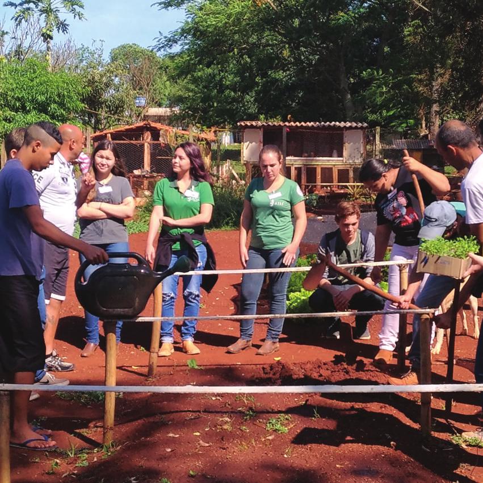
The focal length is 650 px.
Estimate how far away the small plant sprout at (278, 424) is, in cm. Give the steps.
Edge pixels: (265, 423), (290, 423)
Real size ≈ 15.7 cm
Size in the image = 290 − 265 = 25 px
Depth = focal length × real size / size in the image = 650 × 15.7 / 25 = 408.2 cm
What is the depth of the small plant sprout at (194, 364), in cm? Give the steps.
Edge pixels: (187, 365), (199, 365)
Real size ≈ 10.4 cm
Size in the image = 199 − 187 = 12 px
Depth = focal length × real size / size in the image = 650 × 10.4 / 12 = 563.3 cm
